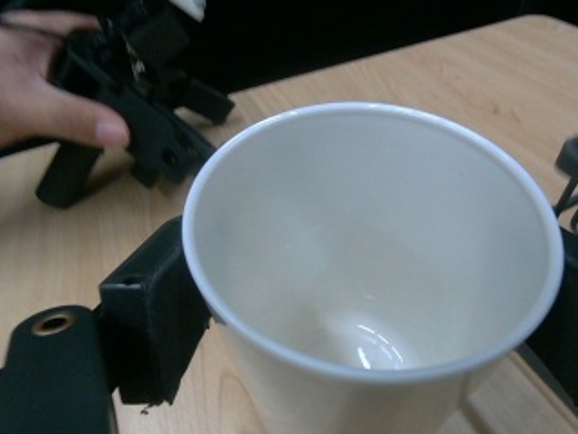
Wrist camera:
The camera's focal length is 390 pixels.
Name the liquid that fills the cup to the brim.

None; the cup looks empty.

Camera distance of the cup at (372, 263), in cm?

13.1

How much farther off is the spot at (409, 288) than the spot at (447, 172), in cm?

3.3

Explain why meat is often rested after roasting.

Resting lets the juices settle back through the meat, so less is lost when it's carved.

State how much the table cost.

I can't tell the table's price from a photo.

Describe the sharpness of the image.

Slightly soft and blurry.

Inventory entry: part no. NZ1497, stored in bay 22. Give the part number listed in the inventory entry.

The part number listed is NZ1497.

